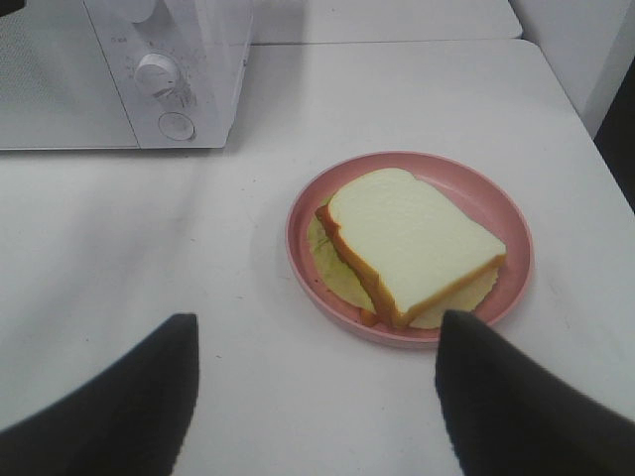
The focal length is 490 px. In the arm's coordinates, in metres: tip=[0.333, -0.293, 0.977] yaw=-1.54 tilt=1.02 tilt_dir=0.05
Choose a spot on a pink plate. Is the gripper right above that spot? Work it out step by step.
Pink plate: at (303, 212)
Spot straight below the gripper: below the picture
Gap right in the picture ≈ -0.013 m
Gap up in the picture ≈ 0.232 m
Picture right, in the arm's axes = (cos(yaw), sin(yaw)) = (cos(-1.54), sin(-1.54)) = (0.031, -1.000)
Picture up, in the arm's axes = (-sin(yaw), cos(yaw)) = (1.000, 0.031)
Move = gap right × picture right + gap up × picture up = -0.013 × (0.031, -1.000) + 0.232 × (1.000, 0.031) = (0.232, 0.020) m
Goal = tip + move = (0.333, -0.293) + (0.232, 0.020) = (0.565, -0.273) m
Distance to move = √(0.232² + 0.020²) = 0.233 m
Lined up (within 0.02 m)? 0.233 ≥ 0.02, so no
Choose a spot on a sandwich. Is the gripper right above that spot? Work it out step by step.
Sandwich: at (412, 243)
Spot straight below the gripper: below the picture
Gap right in the picture ≈ 0.075 m
Gap up in the picture ≈ 0.176 m
Picture right, in the arm's axes = (cos(yaw), sin(yaw)) = (cos(-1.54), sin(-1.54)) = (0.031, -1.000)
Picture up, in the arm's axes = (-sin(yaw), cos(yaw)) = (1.000, 0.031)
Move = gap right × picture right + gap up × picture up = 0.075 × (0.031, -1.000) + 0.176 × (1.000, 0.031) = (0.178, -0.070) m
Goal = tip + move = (0.333, -0.293) + (0.178, -0.070) = (0.511, -0.363) m
Distance to move = √(0.178² + (-0.070)²) = 0.191 m
Lined up (within 0.02 m)? 0.191 ≥ 0.02, so no
